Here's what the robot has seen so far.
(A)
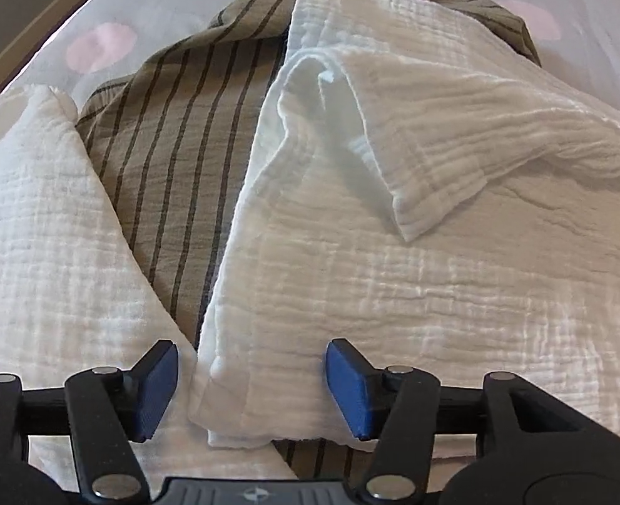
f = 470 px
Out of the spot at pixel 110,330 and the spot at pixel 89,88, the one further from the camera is the spot at pixel 89,88.
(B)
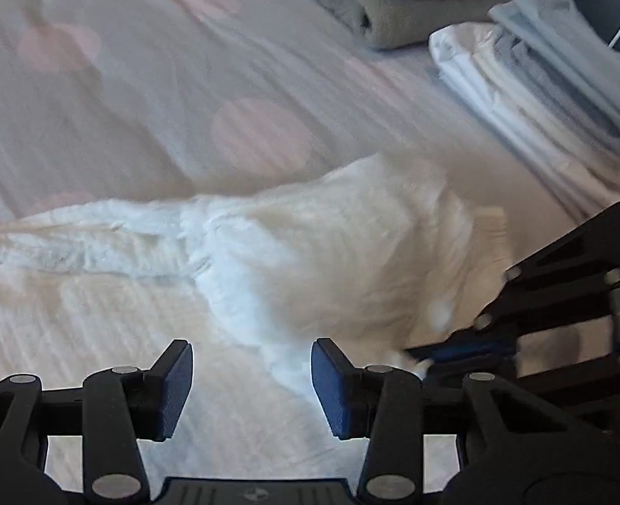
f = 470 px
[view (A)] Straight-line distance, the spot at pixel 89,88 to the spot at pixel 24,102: 9.4 cm.
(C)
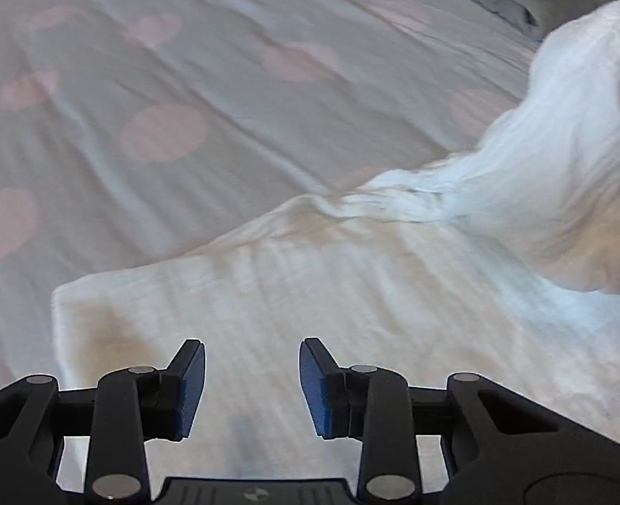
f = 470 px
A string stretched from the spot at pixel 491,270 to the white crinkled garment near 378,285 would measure 7.1 cm.
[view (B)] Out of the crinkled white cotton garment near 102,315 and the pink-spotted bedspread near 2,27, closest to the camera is the crinkled white cotton garment.
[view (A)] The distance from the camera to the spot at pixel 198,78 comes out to 20.3 cm.
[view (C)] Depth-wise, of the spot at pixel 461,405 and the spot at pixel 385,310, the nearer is the spot at pixel 461,405.
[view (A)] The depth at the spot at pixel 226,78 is 20.5 cm.
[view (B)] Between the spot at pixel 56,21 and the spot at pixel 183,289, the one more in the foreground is the spot at pixel 183,289.
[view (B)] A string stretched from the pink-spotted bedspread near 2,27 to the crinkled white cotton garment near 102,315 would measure 28.0 cm.
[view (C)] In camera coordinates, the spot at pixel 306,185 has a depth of 31.7 cm.
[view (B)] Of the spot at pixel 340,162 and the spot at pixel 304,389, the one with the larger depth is the spot at pixel 340,162.
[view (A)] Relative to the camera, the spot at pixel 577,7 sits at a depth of 39.9 cm.
